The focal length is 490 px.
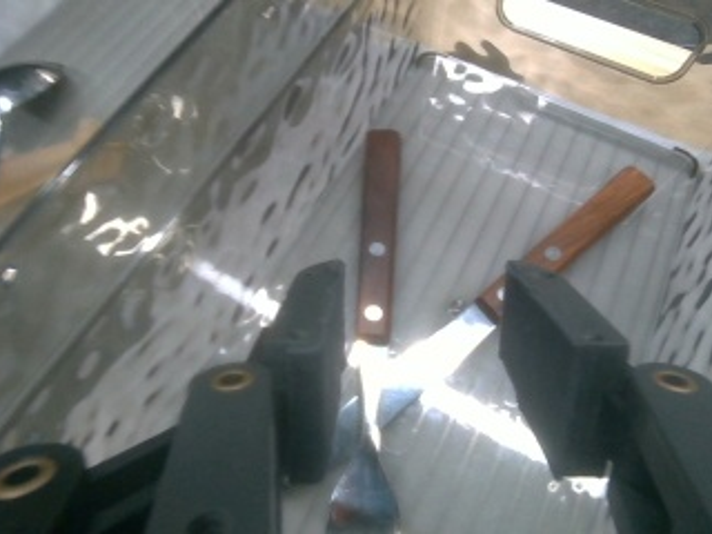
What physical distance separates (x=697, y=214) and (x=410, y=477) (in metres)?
0.165

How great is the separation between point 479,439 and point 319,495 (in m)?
0.061

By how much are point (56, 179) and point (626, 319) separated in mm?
206

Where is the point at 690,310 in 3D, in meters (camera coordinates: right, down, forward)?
(0.122, 0.016, 0.170)

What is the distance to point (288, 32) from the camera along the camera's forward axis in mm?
201

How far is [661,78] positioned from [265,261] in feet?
0.622

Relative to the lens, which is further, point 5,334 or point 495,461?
point 495,461

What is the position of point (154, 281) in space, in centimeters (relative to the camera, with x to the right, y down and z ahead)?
(-7.7, 0.6, 18.9)

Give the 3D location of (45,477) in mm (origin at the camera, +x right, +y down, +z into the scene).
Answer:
(-35, 24, 57)

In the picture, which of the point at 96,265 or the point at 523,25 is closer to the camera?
the point at 96,265

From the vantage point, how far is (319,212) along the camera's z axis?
21.5 cm

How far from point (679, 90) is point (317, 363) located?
21.8cm

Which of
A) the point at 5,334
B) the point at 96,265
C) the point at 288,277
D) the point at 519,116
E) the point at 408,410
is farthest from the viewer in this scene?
the point at 519,116

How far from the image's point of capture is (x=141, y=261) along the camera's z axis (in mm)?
178

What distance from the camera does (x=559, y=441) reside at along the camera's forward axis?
0.075 meters

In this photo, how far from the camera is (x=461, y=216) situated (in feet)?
0.704

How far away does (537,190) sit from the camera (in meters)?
0.220

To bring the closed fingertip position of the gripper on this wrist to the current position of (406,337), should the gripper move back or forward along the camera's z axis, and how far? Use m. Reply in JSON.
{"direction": "forward", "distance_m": 0.080}

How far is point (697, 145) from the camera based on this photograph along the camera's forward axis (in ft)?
0.721

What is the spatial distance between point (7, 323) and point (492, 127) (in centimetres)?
20.8

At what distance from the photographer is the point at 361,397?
18.2 cm

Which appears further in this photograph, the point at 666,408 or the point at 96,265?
the point at 96,265

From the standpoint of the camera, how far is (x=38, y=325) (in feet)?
0.481

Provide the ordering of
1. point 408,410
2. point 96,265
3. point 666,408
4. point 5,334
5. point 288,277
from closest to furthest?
point 666,408 → point 5,334 → point 96,265 → point 408,410 → point 288,277

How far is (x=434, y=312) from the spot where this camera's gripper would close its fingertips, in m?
0.087

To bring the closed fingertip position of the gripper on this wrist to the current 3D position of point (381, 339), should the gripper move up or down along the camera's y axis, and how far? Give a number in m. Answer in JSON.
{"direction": "down", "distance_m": 0.022}

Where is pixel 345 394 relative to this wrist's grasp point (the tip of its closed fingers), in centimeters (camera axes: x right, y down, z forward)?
(-1.8, 4.1, 7.0)
